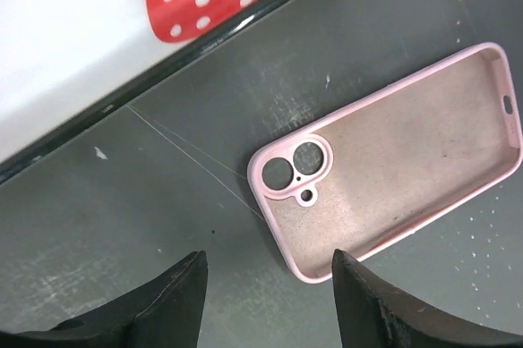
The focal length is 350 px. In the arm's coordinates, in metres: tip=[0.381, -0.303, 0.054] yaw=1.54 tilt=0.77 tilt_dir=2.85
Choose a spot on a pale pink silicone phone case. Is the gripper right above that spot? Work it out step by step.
Pale pink silicone phone case: pixel (419, 147)
Where the gripper would land: (253, 243)
Offset right in the image ≈ 0.094 m
Offset up in the image ≈ 0.050 m
Image right, in the arm's axes = (cos(yaw), sin(yaw)) = (cos(1.54), sin(1.54)) = (0.031, 1.000)
Image up, in the arm's axes = (-sin(yaw), cos(yaw)) = (-1.000, 0.031)
Move = offset right × image right + offset up × image up = 0.094 × (0.031, 1.000) + 0.050 × (-1.000, 0.031) = (-0.047, 0.096) m
New position = tip + move = (0.381, -0.303) + (-0.047, 0.096) = (0.334, -0.207) m
Distance to move = √((-0.047)² + 0.096²) = 0.107 m
Lined up (within 0.02 m)? 0.107 ≥ 0.02, so no
